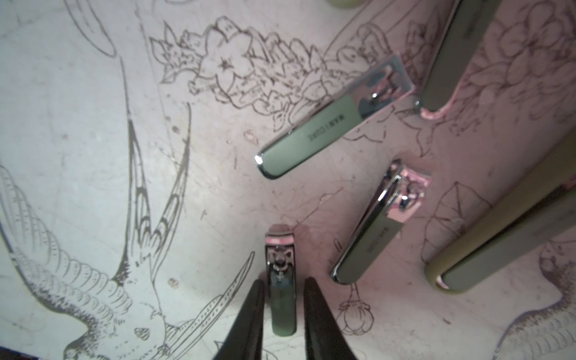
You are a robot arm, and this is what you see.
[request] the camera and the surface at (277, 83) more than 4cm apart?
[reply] yes
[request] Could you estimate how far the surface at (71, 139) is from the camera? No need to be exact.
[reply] 8cm
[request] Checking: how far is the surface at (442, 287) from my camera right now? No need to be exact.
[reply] 9cm
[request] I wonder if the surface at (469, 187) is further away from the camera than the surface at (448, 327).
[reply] no
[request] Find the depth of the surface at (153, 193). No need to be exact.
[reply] 8cm
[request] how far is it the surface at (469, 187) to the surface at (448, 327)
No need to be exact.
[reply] 7cm
